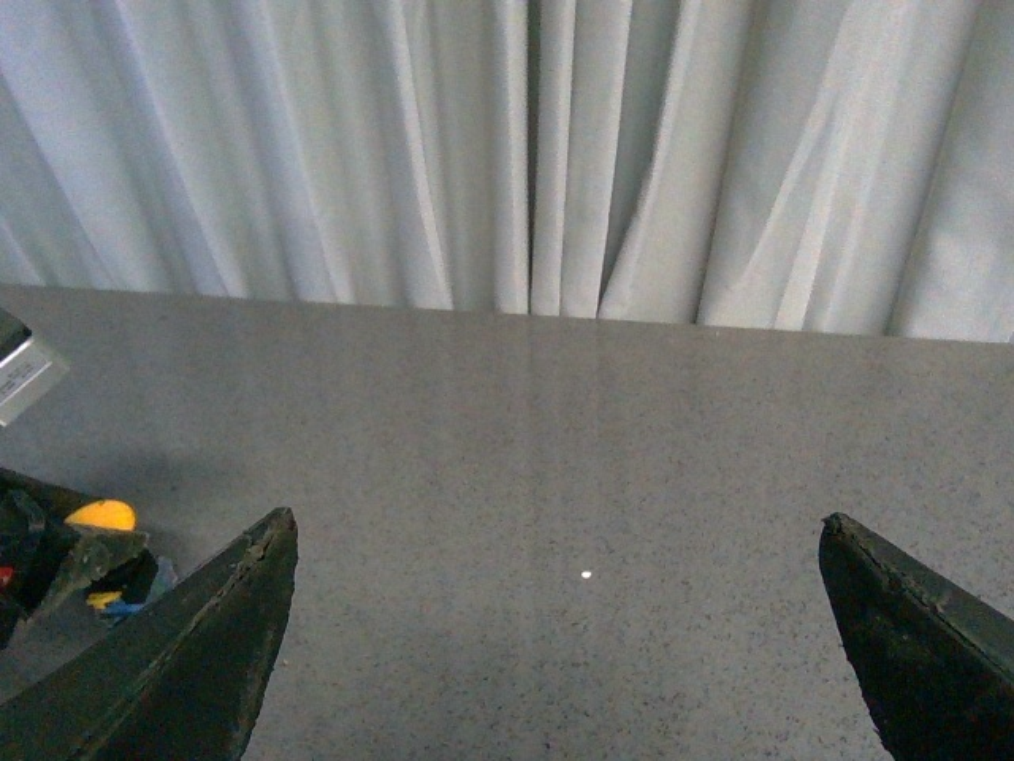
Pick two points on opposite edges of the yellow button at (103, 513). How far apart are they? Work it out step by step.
Real span ~ 3.3 cm
Endpoints: (72, 510), (137, 517)
Span in the image = sqrt((137 - 72)**2 + (517 - 510)**2) = 65 px
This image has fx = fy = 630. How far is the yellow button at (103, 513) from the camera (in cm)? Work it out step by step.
Distance from the camera = focal length * real span / span in the image = 630 * 3.3 / 65 = 32.0 cm
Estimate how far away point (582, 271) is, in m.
0.659
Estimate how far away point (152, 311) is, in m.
0.741
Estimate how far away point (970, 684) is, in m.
0.071
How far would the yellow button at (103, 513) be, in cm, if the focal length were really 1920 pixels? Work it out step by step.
Distance from the camera = focal length * real span / span in the image = 1920 * 3.3 / 65 = 97.5 cm
